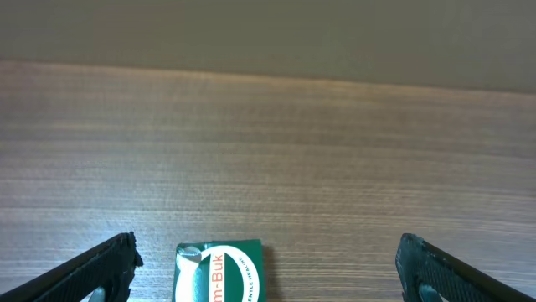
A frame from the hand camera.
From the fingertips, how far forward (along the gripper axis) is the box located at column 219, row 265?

0.065 m in the pointing direction.

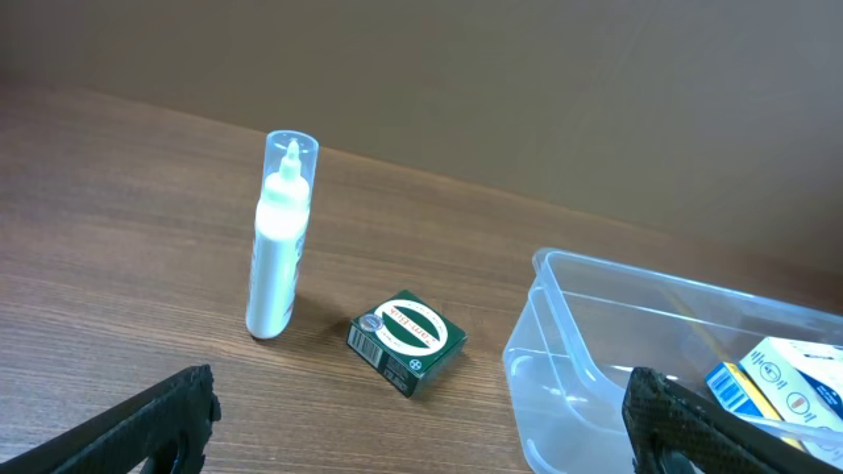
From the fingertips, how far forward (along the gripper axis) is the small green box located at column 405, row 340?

0.165 m in the pointing direction.

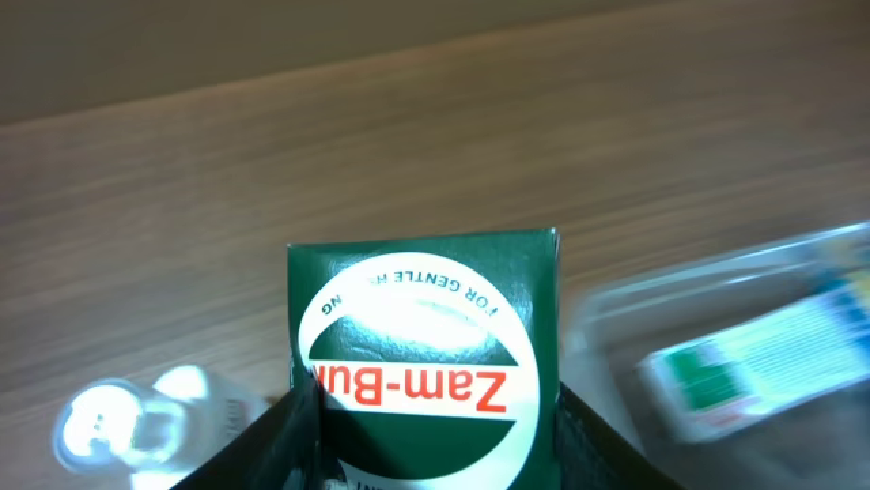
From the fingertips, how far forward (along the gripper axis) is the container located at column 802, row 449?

0.111 m in the pointing direction.

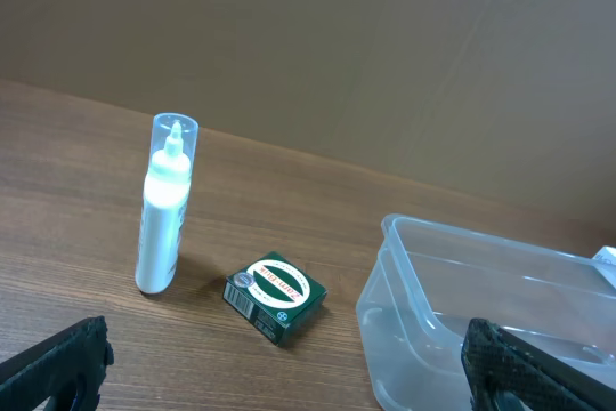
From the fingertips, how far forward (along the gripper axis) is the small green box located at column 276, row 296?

0.165 m in the pointing direction.

